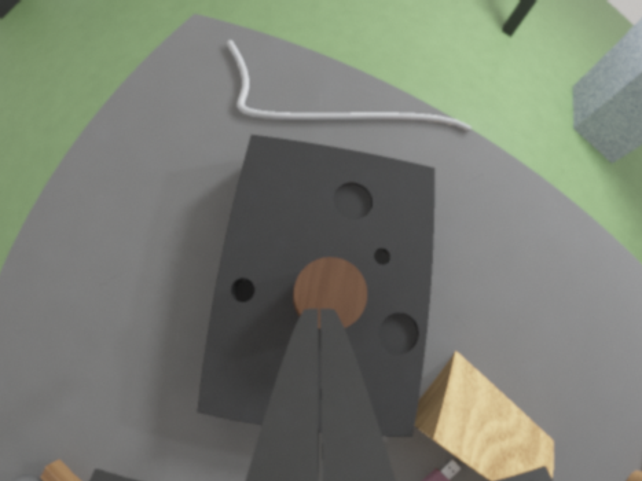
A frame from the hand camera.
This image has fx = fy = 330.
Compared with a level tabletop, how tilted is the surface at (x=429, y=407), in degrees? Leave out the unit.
90

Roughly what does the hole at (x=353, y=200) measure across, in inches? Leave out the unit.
1.0

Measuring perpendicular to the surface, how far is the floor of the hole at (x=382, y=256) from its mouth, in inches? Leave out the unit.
0.2

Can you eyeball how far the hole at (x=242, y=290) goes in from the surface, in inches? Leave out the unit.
0.6

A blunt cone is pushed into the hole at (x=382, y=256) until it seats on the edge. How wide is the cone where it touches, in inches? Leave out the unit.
0.4

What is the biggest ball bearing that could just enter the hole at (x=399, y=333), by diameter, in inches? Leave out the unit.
1.0

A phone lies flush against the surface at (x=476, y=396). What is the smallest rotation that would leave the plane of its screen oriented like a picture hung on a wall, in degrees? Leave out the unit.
50

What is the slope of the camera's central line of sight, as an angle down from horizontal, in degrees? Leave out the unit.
74

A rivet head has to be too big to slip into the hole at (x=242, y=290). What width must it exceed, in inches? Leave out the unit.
0.5

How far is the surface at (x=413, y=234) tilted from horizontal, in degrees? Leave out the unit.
0

